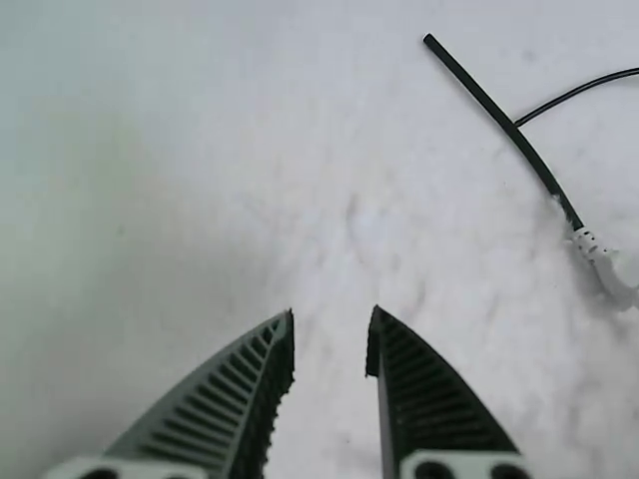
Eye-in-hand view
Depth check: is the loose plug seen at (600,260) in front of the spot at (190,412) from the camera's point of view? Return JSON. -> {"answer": false}
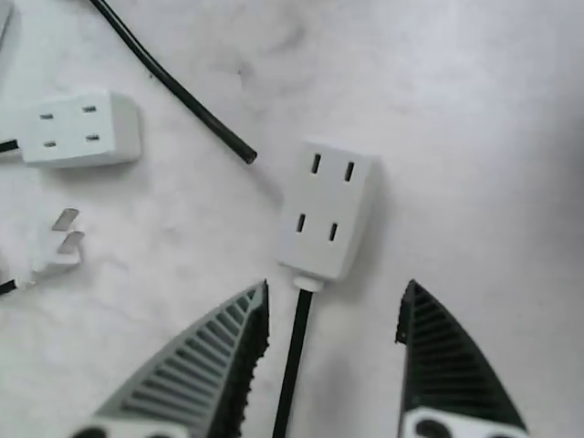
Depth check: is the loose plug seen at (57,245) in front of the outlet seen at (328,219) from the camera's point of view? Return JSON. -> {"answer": false}
